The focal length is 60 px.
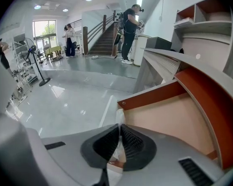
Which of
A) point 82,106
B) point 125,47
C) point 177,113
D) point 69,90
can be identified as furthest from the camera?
point 125,47

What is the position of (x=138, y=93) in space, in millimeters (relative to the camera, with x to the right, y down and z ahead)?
(68, 0, 178)

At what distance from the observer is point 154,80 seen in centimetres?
76.4

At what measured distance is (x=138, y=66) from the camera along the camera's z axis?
1.500 meters

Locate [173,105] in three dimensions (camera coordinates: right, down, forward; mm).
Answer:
(162, 34, 132)

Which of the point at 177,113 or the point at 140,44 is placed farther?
the point at 140,44

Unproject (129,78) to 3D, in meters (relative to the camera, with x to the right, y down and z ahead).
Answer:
(0.208, -0.224, 0.958)

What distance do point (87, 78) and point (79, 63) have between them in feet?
2.623

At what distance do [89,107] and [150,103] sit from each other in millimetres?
835

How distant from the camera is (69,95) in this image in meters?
0.981

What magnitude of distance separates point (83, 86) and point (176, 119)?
4.502 feet

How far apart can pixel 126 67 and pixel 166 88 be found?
1.299 meters

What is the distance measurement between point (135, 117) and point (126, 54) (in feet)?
5.500

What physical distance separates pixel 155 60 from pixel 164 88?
20.4 cm

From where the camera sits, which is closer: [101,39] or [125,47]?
[125,47]

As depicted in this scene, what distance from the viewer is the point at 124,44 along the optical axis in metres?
1.331

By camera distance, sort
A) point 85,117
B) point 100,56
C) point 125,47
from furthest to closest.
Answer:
point 100,56 > point 125,47 > point 85,117

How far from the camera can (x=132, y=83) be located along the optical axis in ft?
3.265

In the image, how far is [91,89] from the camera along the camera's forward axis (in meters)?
1.129

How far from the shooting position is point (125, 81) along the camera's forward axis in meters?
0.998

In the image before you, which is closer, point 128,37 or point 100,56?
point 128,37

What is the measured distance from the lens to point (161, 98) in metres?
0.164

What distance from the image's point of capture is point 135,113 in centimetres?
20.7
